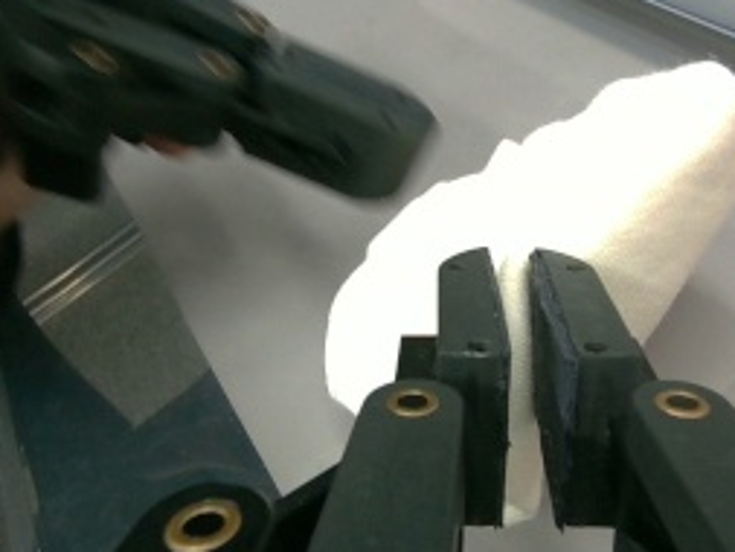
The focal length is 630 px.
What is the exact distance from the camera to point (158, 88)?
0.127 meters

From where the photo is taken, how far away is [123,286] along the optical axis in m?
0.215

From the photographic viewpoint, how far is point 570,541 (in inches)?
4.75

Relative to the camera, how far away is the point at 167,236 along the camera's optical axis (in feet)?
0.726

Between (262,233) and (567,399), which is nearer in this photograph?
(567,399)

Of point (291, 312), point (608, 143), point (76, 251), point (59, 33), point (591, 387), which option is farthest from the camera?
point (76, 251)

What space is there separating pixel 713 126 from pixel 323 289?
4.64 inches

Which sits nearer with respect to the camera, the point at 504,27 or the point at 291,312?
the point at 291,312

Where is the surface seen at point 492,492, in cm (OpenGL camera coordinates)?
(1.5, -2.6, -7.6)

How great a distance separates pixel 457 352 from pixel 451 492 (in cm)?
2.2

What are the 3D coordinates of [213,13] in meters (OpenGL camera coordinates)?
(-0.034, 0.059, -0.146)

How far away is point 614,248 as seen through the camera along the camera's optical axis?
0.294 feet

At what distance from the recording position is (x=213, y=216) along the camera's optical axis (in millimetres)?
219

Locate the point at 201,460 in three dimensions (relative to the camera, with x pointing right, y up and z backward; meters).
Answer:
(-0.040, -0.046, -0.166)

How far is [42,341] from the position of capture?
0.214 meters

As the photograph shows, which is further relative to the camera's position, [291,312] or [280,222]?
[280,222]

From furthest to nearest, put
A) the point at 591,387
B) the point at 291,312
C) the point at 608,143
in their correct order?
1. the point at 291,312
2. the point at 608,143
3. the point at 591,387

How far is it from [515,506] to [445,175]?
0.377ft

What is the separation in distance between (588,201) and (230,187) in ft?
0.514

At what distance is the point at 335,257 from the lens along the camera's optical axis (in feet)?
0.616

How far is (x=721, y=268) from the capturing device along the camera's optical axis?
5.44 inches

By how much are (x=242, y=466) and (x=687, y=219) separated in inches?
4.66
